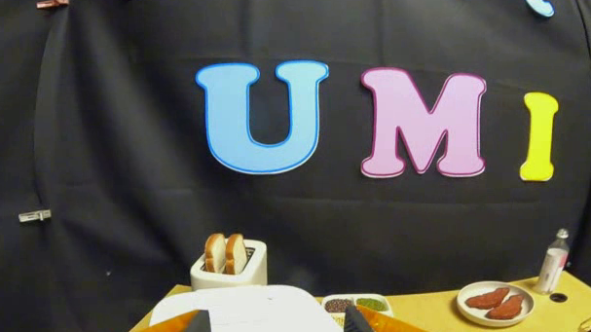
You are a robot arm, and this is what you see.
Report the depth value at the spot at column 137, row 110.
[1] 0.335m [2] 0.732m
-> 2
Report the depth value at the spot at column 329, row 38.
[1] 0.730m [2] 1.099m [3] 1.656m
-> 1
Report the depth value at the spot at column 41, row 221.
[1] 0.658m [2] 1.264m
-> 1
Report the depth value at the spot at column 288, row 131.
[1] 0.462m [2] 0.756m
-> 2
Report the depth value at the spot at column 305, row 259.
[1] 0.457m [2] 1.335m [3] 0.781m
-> 3
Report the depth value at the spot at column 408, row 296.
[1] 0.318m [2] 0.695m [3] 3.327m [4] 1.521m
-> 2
